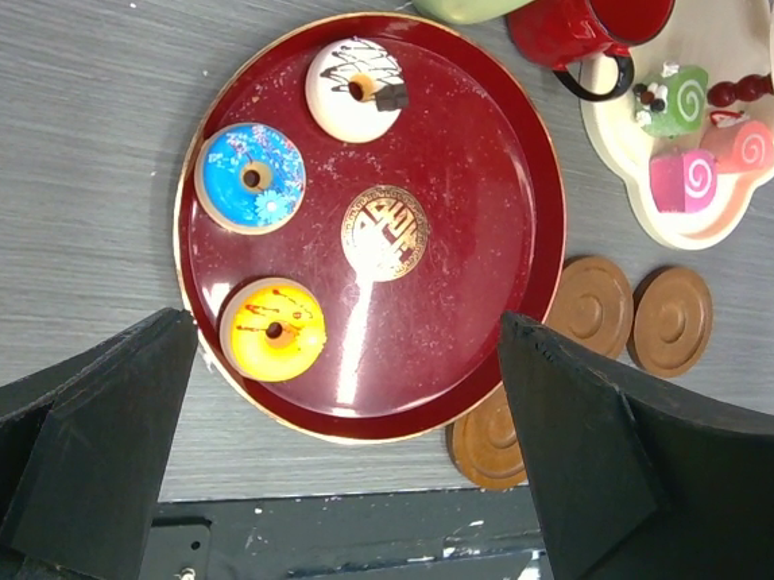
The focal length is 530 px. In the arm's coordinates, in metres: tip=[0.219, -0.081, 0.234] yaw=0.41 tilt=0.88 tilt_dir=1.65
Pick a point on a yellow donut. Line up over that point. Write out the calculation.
Yellow donut: at (271, 323)
Where the gripper would land: (224, 268)
Offset right in the picture ~ 0.025 m
Offset up in the picture ~ -0.034 m
Picture right, in the arm's axes = (cos(yaw), sin(yaw)) = (cos(0.41), sin(0.41)) = (0.917, 0.399)
Picture up, in the arm's axes = (-sin(yaw), cos(yaw)) = (-0.399, 0.917)
Move = offset right * picture right + offset up * picture up = 0.025 * (0.917, 0.399) + (-0.034) * (-0.399, 0.917) = (0.036, -0.021) m
New position = tip + move = (0.219, -0.081) + (0.036, -0.021) = (0.255, -0.102) m
Length of the move = sqrt(0.036**2 + (-0.021)**2) = 0.042 m
Lined up already (within 0.02 m)? 0.042 >= 0.02, so no
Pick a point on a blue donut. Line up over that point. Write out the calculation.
Blue donut: at (256, 151)
Where the gripper would land: (224, 268)
Offset right in the picture ~ 0.014 m
Offset up in the picture ~ 0.072 m
Picture right, in the arm's axes = (cos(yaw), sin(yaw)) = (cos(0.41), sin(0.41)) = (0.917, 0.399)
Picture up, in the arm's axes = (-sin(yaw), cos(yaw)) = (-0.399, 0.917)
Move = offset right * picture right + offset up * picture up = 0.014 * (0.917, 0.399) + 0.072 * (-0.399, 0.917) = (-0.016, 0.072) m
New position = tip + move = (0.219, -0.081) + (-0.016, 0.072) = (0.203, -0.009) m
Length of the move = sqrt((-0.016)**2 + 0.072**2) = 0.074 m
Lined up already (within 0.02 m)? 0.074 >= 0.02, so no
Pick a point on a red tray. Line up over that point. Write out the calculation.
Red tray: at (406, 363)
Where the gripper would land: (224, 268)
Offset right in the picture ~ 0.137 m
Offset up in the picture ~ -0.077 m
Picture right, in the arm's axes = (cos(yaw), sin(yaw)) = (cos(0.41), sin(0.41)) = (0.917, 0.399)
Picture up, in the arm's axes = (-sin(yaw), cos(yaw)) = (-0.399, 0.917)
Move = offset right * picture right + offset up * picture up = 0.137 * (0.917, 0.399) + (-0.077) * (-0.399, 0.917) = (0.156, -0.016) m
New position = tip + move = (0.219, -0.081) + (0.156, -0.016) = (0.375, -0.097) m
Length of the move = sqrt(0.156**2 + (-0.016)**2) = 0.157 m
Lined up already (within 0.02 m)? 0.157 >= 0.02, so no
